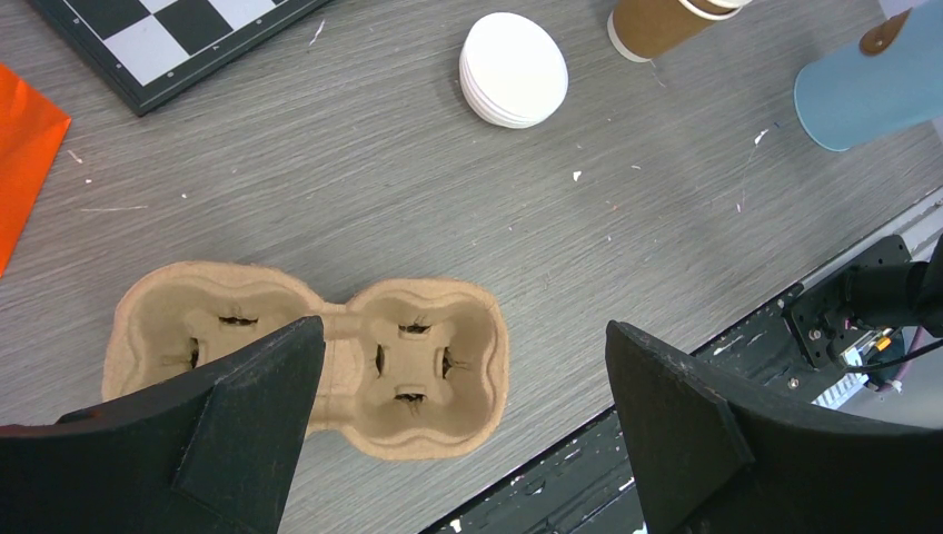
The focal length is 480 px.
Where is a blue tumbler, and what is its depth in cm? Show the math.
Pixel: (869, 91)
Edge pixels: (863, 37), (896, 130)
Span in pixels = sqrt((896 - 863)^2 + (130 - 37)^2) = 99 px
Physical span ≈ 9.8 cm
Depth = focal length * physical span / span in pixels = 480 * 9.8 / 99 = 47.5 cm
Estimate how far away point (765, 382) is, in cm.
46.1
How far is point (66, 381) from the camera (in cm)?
29.4
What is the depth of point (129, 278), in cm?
31.1
